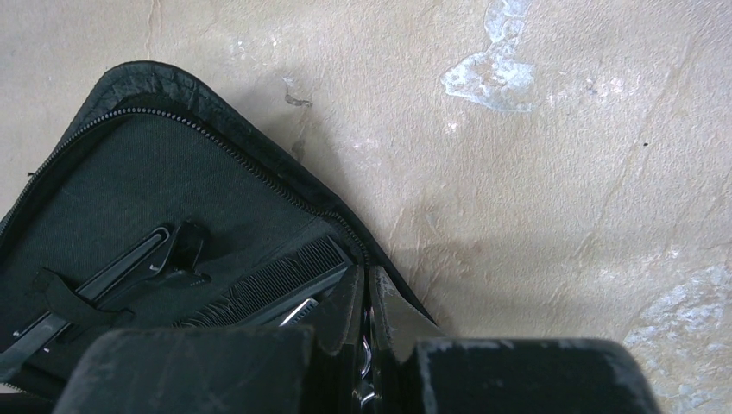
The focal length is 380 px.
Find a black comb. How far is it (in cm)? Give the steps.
Pixel: (268, 292)
Edge pixels: (252, 273), (274, 317)
Size in pixels = sqrt((274 - 252)^2 + (317 - 273)^2) = 49 px
True size: about 2.2 cm
Depth = focal length * true size / size in pixels = 380 * 2.2 / 49 = 17.1 cm
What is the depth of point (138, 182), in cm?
14.9
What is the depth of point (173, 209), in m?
0.155
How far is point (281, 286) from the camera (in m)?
0.163
